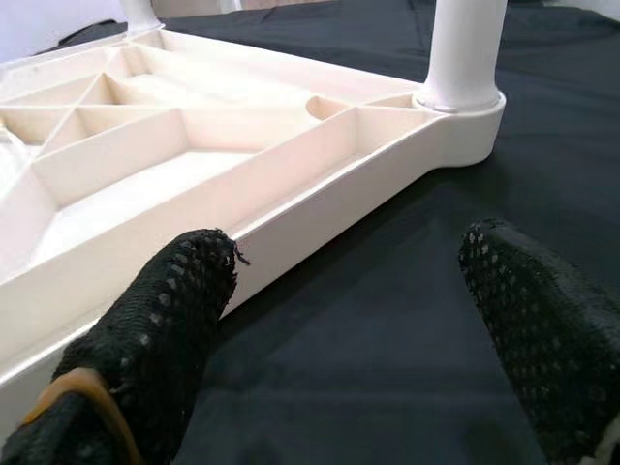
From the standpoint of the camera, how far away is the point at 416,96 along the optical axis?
0.229m

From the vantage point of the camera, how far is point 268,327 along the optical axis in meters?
0.156

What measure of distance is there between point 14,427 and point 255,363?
7.2 centimetres

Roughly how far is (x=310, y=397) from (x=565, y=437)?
0.276ft

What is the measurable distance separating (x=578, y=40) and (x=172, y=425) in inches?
20.02

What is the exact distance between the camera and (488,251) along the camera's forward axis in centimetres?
8.5

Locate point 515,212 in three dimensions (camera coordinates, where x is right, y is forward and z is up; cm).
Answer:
(10.2, 19.4, 0.8)

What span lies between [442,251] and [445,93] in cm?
9.4

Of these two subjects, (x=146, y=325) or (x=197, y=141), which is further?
(x=197, y=141)

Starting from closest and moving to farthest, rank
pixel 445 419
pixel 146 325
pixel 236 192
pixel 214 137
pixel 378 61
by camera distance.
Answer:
pixel 146 325 → pixel 445 419 → pixel 236 192 → pixel 214 137 → pixel 378 61

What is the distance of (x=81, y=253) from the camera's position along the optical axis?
0.142 metres

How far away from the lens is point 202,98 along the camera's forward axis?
0.332 metres

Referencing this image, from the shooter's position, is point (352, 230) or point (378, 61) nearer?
point (352, 230)

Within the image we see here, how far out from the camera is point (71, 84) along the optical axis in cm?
32.4

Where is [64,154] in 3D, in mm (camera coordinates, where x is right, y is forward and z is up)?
(-144, 223, 43)

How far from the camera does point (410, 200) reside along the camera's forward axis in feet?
0.693

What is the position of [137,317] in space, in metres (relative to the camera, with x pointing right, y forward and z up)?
(-0.028, 0.062, -0.014)

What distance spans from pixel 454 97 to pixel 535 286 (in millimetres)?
170

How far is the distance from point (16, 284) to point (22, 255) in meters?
0.072

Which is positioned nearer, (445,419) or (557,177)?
(445,419)

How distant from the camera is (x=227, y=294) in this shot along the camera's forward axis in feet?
0.311

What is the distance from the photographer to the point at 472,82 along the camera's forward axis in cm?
20.9

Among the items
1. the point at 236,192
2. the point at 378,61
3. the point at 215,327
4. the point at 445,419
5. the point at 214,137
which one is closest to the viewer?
the point at 215,327
